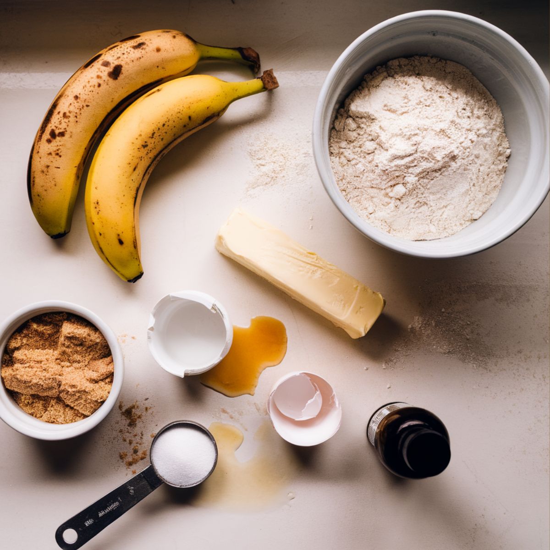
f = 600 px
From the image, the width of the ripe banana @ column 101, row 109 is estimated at 3.6 cm.
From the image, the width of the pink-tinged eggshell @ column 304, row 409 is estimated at 4.4 cm.
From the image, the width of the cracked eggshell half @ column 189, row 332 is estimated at 5.4 cm.
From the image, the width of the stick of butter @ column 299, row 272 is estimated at 3.1 cm.
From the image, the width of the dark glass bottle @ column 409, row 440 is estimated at 5.2 cm.
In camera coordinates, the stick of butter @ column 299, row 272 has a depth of 38.1 cm.
